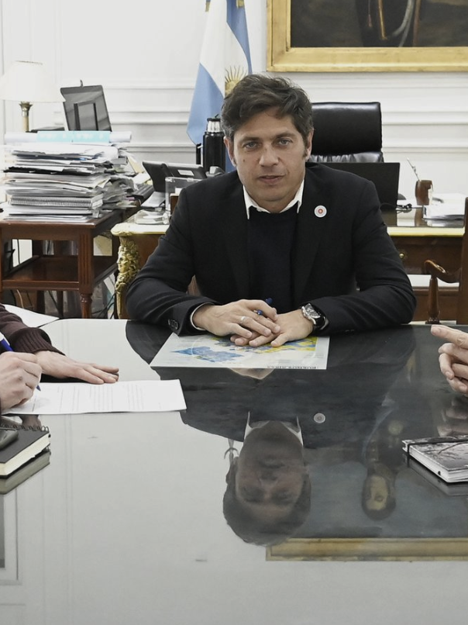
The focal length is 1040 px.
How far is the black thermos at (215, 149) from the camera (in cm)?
430.5
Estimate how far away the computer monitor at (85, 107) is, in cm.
480.1
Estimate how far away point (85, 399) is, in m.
1.717
